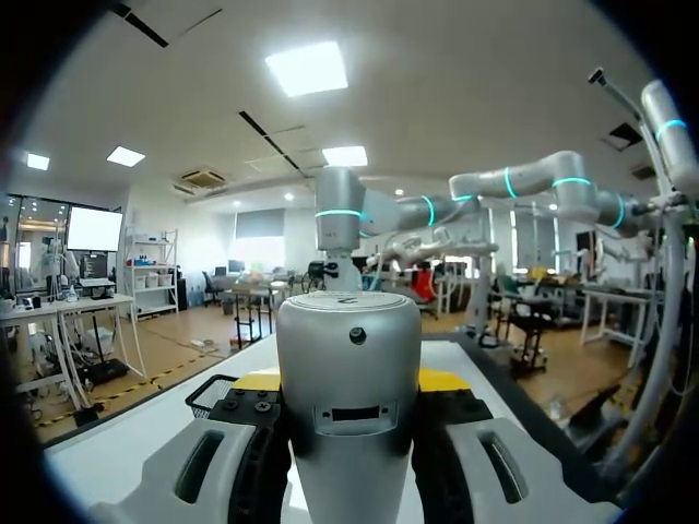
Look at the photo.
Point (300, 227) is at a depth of 492 centimetres.
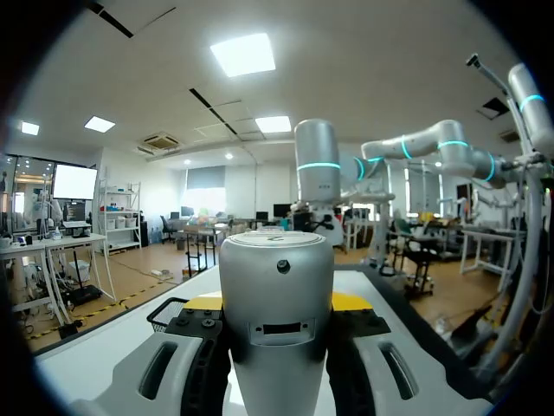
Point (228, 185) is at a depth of 494 centimetres.
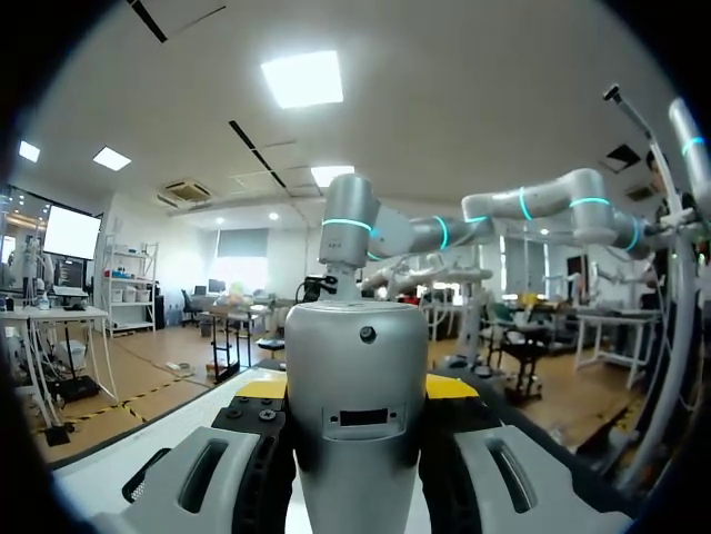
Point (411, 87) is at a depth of 147 centimetres.
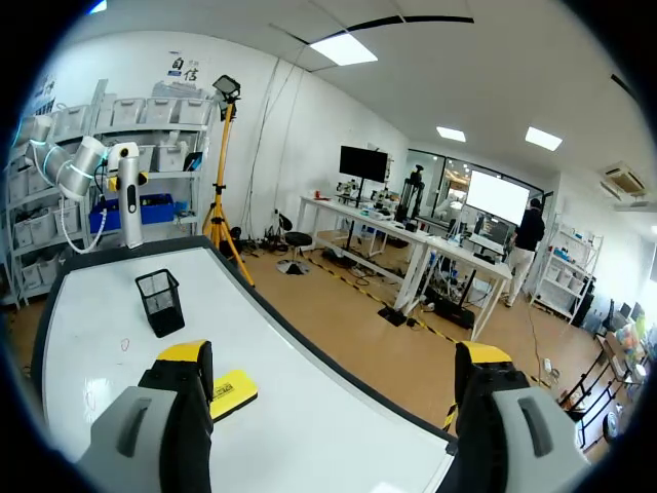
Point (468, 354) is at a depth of 7 centimetres.
